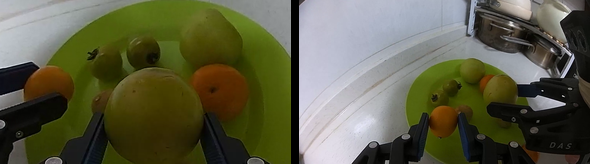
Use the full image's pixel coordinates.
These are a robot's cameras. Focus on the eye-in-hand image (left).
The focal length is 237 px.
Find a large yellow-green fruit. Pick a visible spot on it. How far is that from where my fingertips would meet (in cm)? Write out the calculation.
Where the fingertips would meet: pixel (156, 118), depth ≈ 12.9 cm
Large yellow-green fruit: pixel (154, 116), depth ≈ 9.3 cm
Ahead = object depth - fingertip depth = 9.3 - 12.9 = -3.6 cm
Right of the fingertips ≈ -0.1 cm
Down from the fingertips ≈ -1.1 cm
Total distance = √(ahead² + right² + down²) = √((-3.6)² + (-0.1)² + (-1.1)²) = 3.8 cm
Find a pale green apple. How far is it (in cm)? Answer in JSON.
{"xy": [210, 37], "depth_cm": 16.6}
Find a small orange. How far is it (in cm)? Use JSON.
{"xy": [220, 91], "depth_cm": 14.3}
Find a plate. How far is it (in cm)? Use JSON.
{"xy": [277, 135], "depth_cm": 13.9}
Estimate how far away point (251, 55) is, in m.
0.186
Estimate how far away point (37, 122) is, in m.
0.116
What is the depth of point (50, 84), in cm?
14.3
